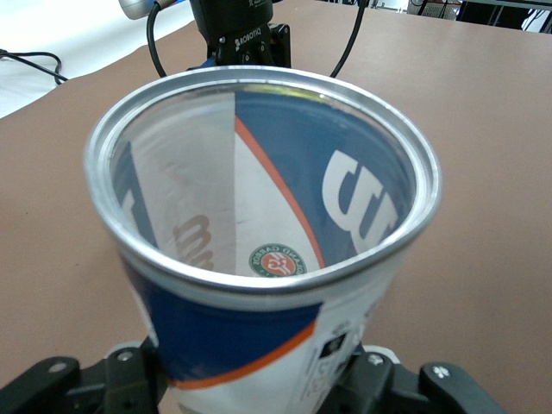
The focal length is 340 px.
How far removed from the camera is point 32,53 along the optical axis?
23.93 inches

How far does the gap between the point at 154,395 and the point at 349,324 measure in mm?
71

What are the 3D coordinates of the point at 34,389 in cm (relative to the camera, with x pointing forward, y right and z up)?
(9.4, -6.9, -5.1)

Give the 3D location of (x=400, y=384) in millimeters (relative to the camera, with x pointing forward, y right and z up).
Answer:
(102, 37, -53)

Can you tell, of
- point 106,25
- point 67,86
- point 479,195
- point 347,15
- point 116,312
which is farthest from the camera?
point 347,15

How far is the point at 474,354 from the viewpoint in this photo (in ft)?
0.822

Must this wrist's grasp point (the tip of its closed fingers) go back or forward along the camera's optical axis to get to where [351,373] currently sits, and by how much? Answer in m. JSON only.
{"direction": "back", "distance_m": 0.058}

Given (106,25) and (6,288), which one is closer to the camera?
(6,288)

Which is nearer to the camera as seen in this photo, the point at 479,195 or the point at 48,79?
the point at 479,195

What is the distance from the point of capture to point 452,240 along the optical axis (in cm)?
33.2

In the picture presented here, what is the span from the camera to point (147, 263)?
7.4 cm

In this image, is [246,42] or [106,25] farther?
[106,25]

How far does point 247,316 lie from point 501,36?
3.390 feet

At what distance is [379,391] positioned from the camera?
95 mm

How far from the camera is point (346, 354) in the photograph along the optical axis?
0.103 meters

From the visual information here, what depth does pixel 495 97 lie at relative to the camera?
57.1cm

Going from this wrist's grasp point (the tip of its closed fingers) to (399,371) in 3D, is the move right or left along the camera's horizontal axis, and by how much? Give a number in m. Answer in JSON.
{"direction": "right", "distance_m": 0.049}

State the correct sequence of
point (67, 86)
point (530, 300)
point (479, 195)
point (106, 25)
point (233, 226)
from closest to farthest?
point (233, 226) → point (530, 300) → point (479, 195) → point (67, 86) → point (106, 25)

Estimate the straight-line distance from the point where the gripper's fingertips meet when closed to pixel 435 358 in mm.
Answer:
160

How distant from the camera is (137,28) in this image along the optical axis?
0.747 metres

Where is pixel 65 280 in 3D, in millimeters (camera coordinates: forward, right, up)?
(281, -180, -59)

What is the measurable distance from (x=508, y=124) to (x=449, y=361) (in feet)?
1.372

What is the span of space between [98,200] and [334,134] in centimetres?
8.9

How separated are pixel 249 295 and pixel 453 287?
0.910 feet

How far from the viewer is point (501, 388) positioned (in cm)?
23.4

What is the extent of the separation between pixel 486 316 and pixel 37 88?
67.3cm

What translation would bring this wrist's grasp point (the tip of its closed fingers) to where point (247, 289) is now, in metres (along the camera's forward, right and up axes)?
(-0.094, 0.004, 0.046)
